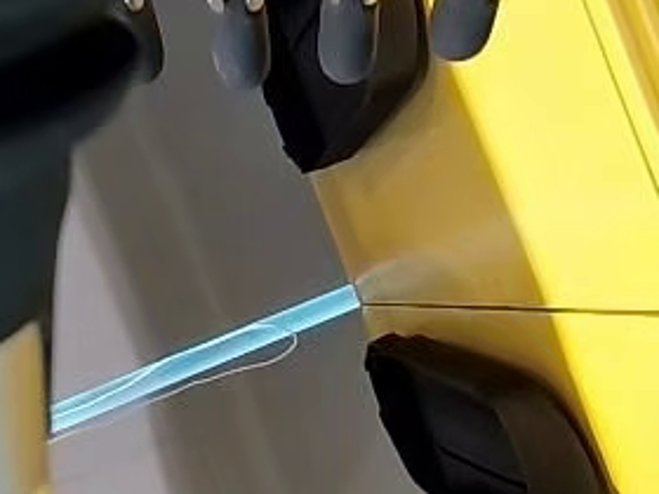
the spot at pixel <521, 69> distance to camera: 14.4 in
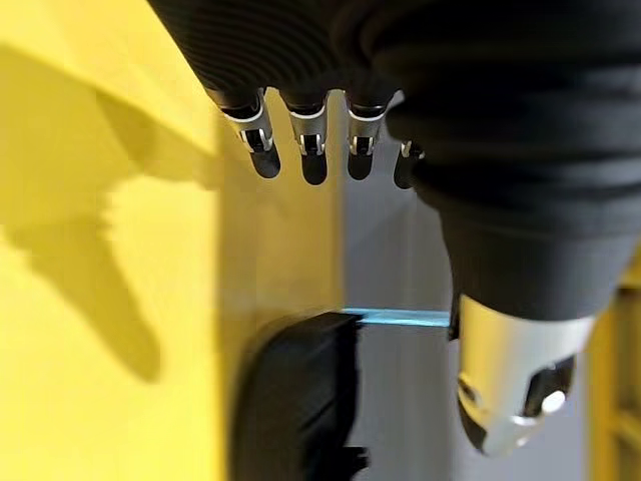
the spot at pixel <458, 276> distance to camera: 2.8 in
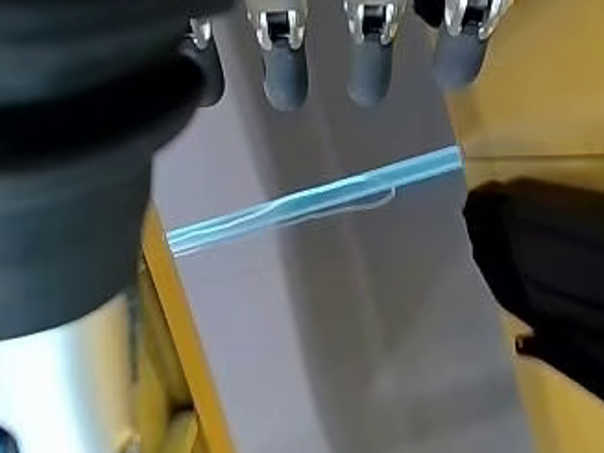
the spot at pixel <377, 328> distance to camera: 33.6 in
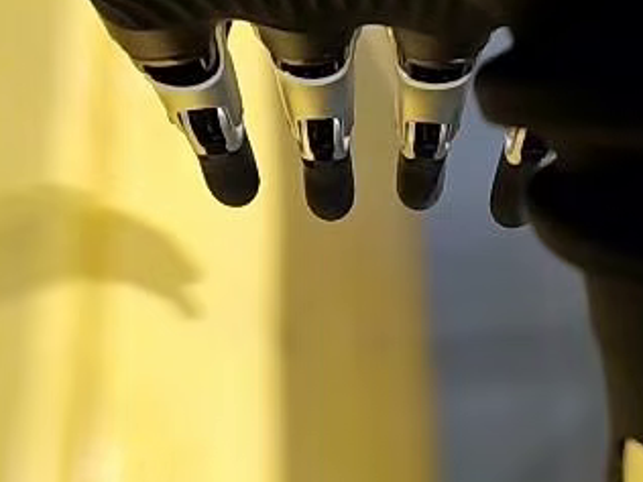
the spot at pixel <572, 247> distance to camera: 2.5 in
